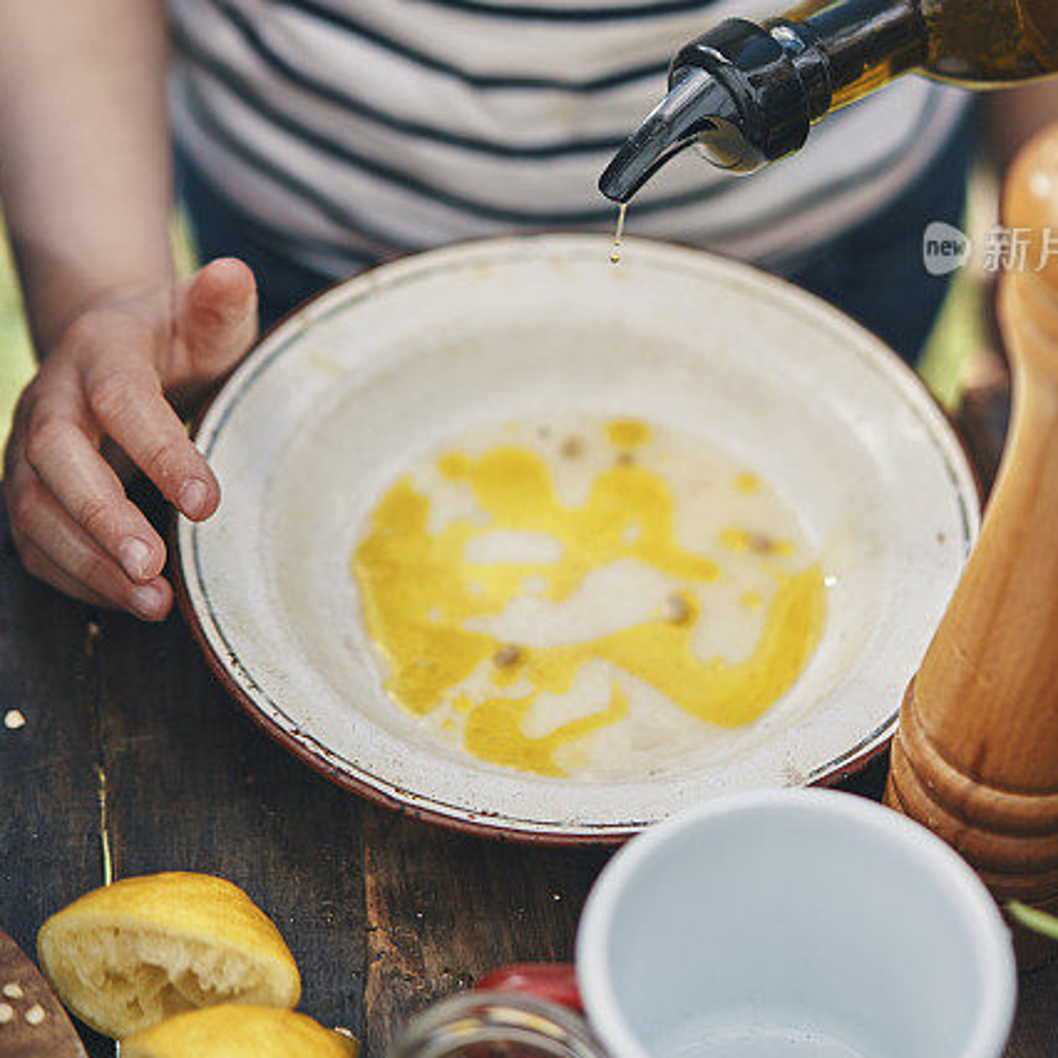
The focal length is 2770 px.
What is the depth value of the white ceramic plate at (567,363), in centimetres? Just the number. 87.1
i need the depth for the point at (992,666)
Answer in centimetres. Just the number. 65.2
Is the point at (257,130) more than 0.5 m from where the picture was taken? Yes.
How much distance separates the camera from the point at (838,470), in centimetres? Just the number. 82.8
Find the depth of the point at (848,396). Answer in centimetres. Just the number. 83.4
